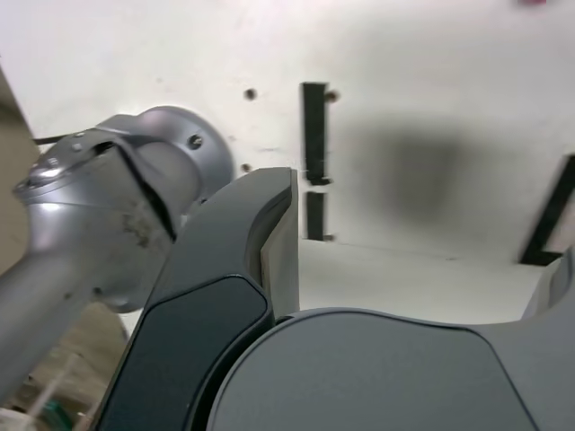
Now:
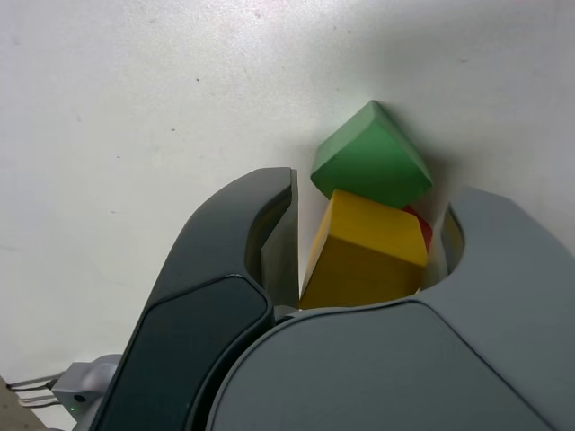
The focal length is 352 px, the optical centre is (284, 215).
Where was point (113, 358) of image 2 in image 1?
[158, 108]
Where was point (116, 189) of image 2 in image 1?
out of view
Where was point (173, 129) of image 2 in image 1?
out of view
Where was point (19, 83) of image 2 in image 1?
out of view
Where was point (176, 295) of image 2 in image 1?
on the gripper
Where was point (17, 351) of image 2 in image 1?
[46, 93]
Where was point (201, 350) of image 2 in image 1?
on the gripper
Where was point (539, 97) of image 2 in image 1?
out of view
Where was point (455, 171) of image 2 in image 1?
out of view
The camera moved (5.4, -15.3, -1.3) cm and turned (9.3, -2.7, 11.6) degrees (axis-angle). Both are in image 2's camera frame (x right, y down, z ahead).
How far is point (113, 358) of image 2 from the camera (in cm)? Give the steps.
Same point in image 1: (158, 108)
Lens distortion: small
Without the rotation = (158, 108) rotated by (-9.3, 2.7, -11.6) degrees = (167, 193)
Shift in y = 193 - 358 = -165 px
Pixels from centre = 193 - 215 = -22 px
Depth = (focal length * move down - pixels from centre * move ahead) / shift = (352 * (-15.3) - (-22) * (-1.3)) / (-165) = (-5385.6 - 28.6) / (-165) = -5414.2 / (-165) = 32.8 cm
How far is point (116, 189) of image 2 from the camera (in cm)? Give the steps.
Same point in image 1: out of view, so can't triangulate
Depth by eye: about 22.8 cm
